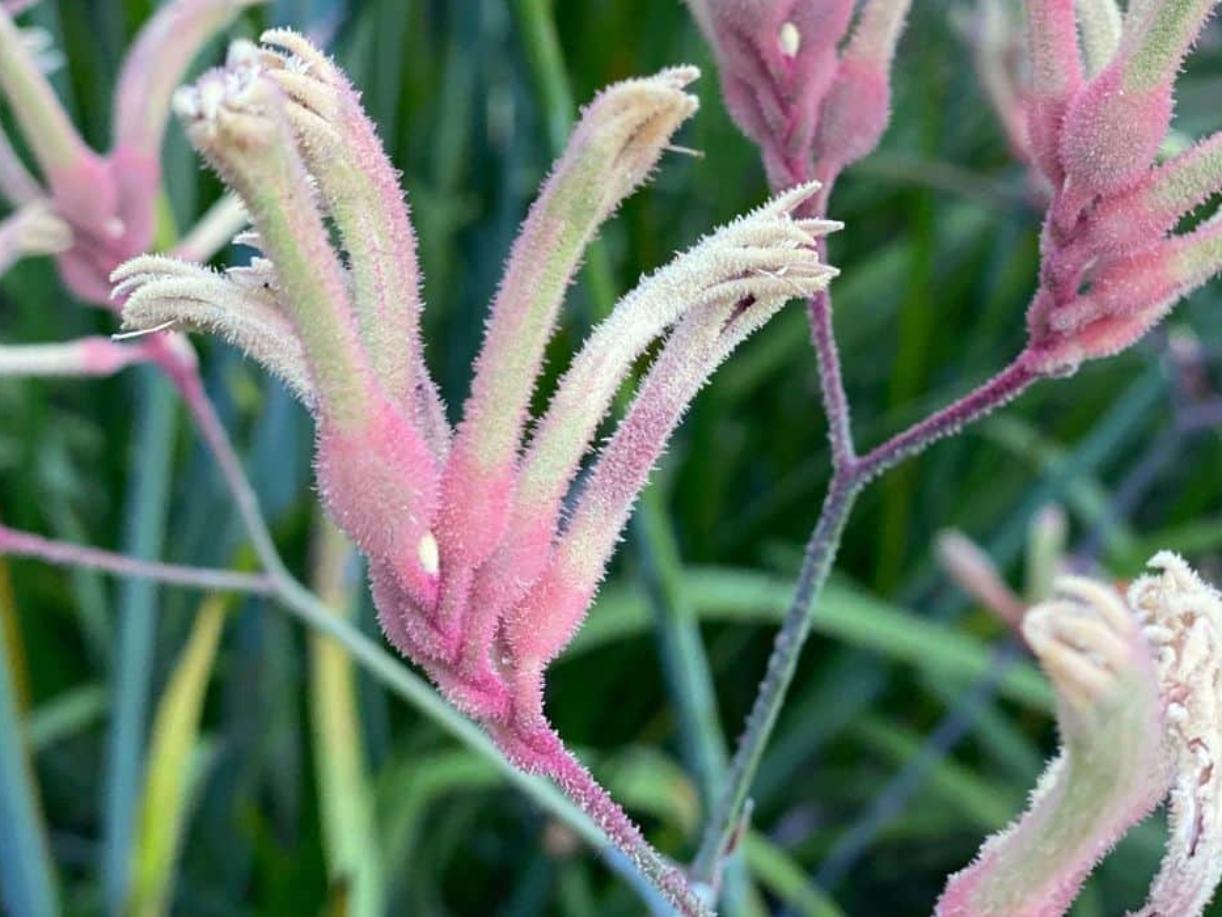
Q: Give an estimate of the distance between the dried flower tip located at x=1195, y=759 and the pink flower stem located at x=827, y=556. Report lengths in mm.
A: 42 millimetres.
